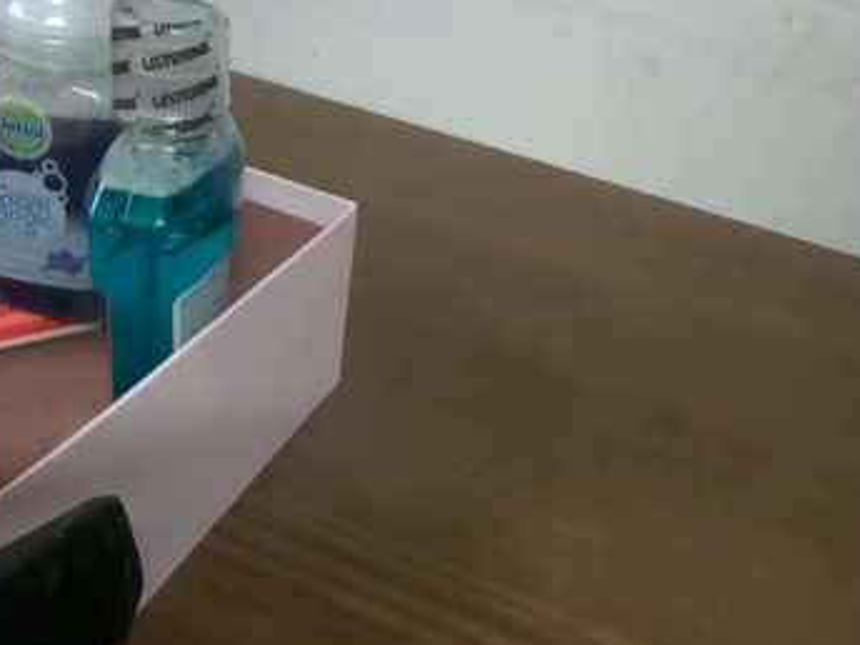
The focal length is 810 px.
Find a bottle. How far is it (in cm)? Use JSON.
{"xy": [168, 183], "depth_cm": 23.1}
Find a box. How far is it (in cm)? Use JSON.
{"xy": [168, 448], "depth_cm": 24.0}
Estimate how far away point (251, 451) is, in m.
0.301
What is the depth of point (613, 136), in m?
0.622
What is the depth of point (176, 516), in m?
0.258
